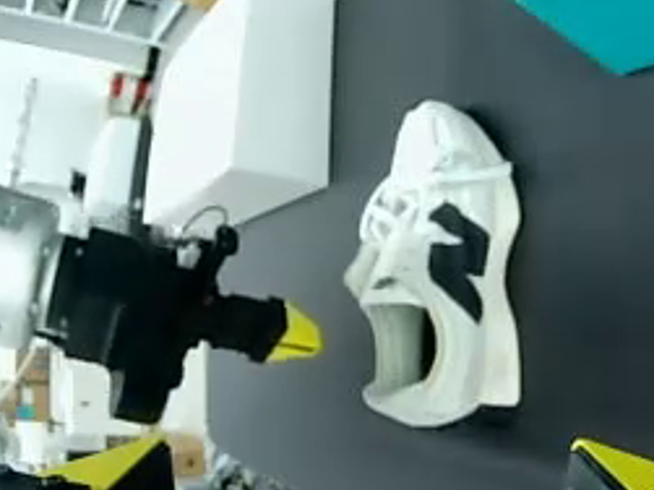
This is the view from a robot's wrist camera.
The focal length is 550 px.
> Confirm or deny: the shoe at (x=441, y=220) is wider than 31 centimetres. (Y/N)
N
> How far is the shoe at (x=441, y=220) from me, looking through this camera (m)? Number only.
0.432
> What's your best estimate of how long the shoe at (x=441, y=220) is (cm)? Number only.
27.5
